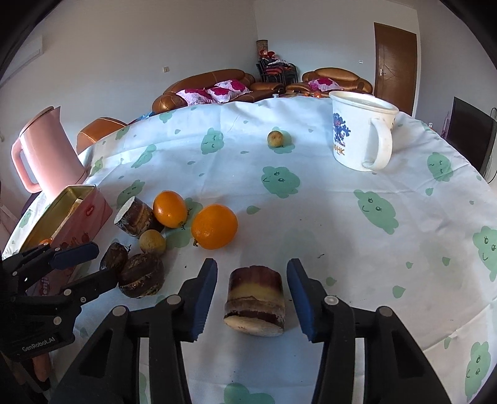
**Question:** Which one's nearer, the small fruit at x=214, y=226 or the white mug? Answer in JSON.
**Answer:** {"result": "small fruit"}

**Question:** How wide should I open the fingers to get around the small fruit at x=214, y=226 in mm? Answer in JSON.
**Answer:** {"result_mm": 37}

